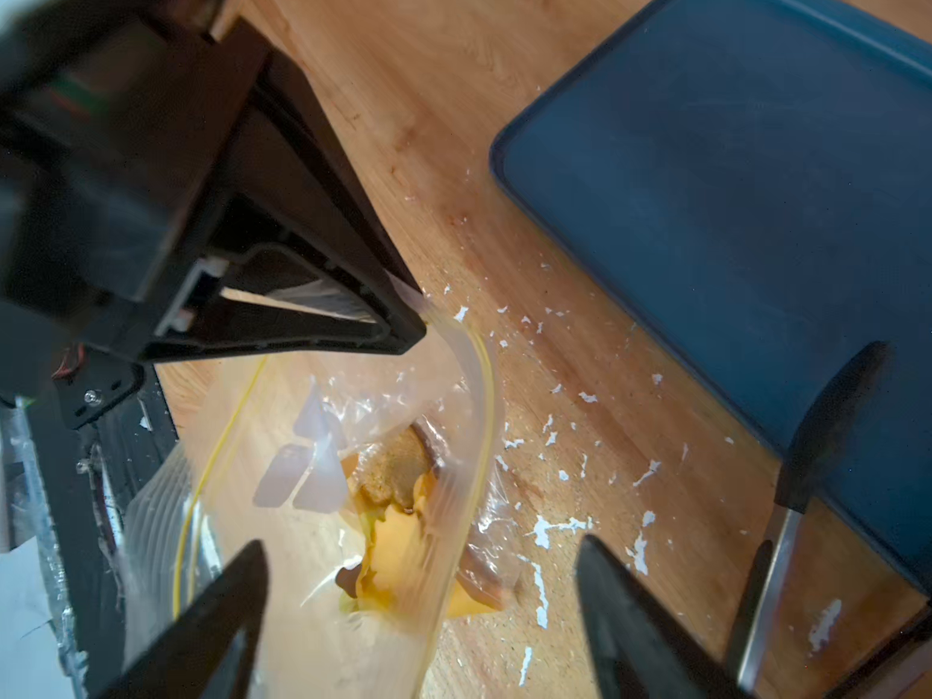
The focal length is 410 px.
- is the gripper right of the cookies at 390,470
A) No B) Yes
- B) Yes
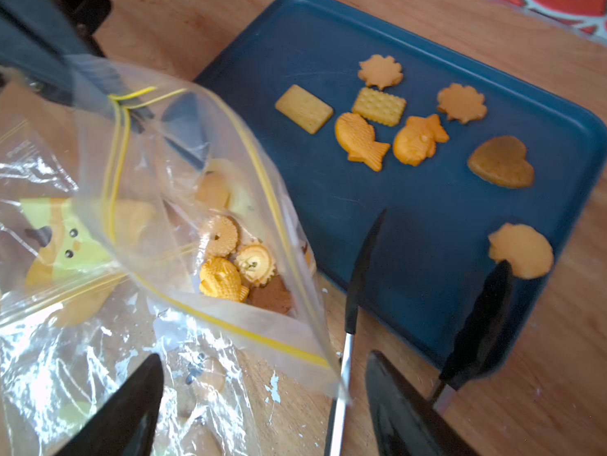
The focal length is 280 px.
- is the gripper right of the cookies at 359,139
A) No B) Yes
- A) No
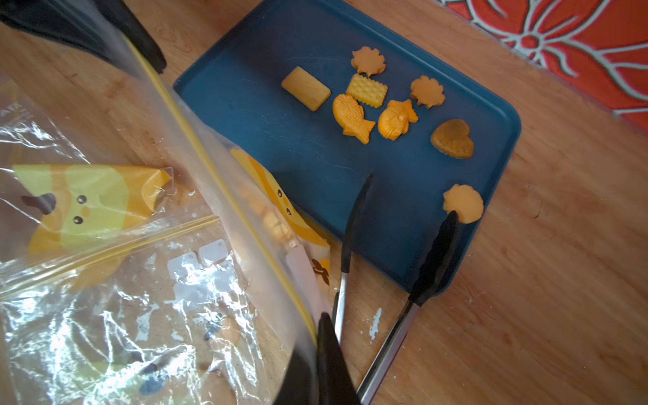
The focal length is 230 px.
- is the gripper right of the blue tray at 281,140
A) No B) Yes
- B) Yes
